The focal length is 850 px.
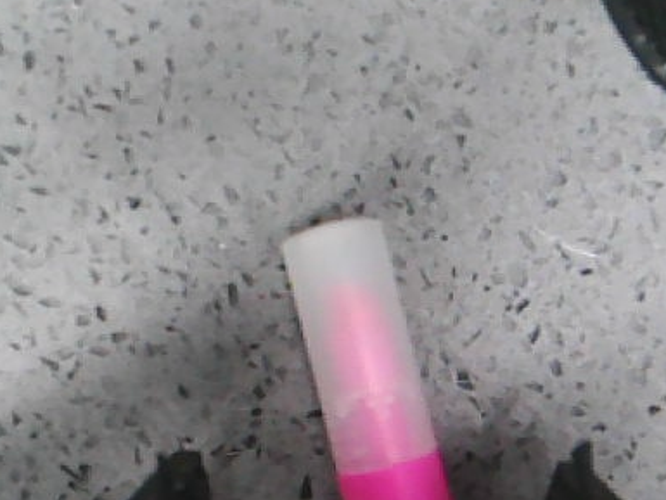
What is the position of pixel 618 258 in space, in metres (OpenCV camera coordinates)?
(0.045, 0.001, 0.132)

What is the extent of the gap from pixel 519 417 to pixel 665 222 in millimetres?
39

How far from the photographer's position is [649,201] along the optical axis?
0.437ft

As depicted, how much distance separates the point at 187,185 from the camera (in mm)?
133

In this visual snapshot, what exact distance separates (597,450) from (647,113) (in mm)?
54

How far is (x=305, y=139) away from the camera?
13.5 cm

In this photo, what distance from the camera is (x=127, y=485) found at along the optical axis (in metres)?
0.127

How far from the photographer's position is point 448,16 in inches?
5.41

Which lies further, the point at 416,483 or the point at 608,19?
the point at 608,19

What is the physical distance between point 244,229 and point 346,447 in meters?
0.037

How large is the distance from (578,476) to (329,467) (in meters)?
0.038

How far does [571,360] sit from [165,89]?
0.249 ft

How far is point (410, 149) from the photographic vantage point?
134 mm

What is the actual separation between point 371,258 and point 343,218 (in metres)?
0.012

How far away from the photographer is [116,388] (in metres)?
0.129

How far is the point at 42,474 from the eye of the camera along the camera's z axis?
0.417ft

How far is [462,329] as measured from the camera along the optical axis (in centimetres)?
13.1

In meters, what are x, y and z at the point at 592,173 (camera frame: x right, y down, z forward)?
(0.041, -0.012, 0.134)

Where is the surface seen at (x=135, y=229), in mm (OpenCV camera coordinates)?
(-30, -3, 132)
